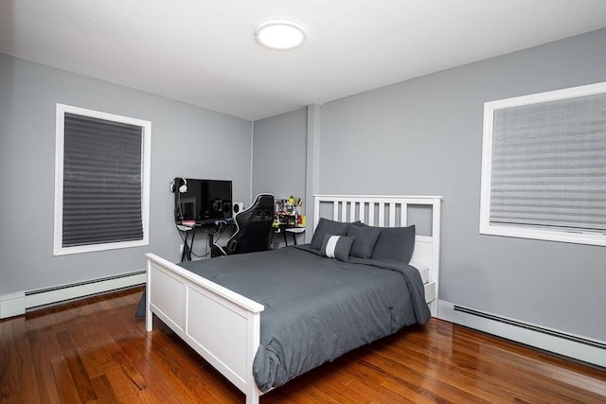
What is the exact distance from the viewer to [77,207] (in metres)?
3.28

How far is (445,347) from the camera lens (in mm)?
2396

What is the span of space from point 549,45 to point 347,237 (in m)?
2.37

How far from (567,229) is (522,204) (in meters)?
0.35

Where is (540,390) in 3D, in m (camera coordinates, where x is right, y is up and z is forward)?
(1.53, -1.21, 1.87)

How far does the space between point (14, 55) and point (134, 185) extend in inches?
65.3

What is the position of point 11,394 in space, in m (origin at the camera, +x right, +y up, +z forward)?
(-1.73, -1.14, 1.73)

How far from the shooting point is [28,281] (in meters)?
2.95

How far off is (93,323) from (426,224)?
340 cm

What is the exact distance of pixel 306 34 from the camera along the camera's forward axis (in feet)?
7.63

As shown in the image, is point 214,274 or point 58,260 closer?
point 214,274

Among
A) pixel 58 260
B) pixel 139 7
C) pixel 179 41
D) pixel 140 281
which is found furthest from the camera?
pixel 140 281

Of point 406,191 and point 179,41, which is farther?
point 406,191

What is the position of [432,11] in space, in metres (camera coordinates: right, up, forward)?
(0.90, 1.33, 2.03)

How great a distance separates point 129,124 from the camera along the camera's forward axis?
144 inches

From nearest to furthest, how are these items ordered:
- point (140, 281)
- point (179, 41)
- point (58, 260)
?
1. point (179, 41)
2. point (58, 260)
3. point (140, 281)

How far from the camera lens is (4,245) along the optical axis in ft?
9.19

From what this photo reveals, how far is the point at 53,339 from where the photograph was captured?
2381mm

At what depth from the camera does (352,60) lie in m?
2.76

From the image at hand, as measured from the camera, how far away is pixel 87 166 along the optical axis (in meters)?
3.33

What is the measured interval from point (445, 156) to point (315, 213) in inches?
69.8

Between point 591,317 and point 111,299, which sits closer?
point 591,317

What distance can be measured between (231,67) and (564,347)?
3846mm
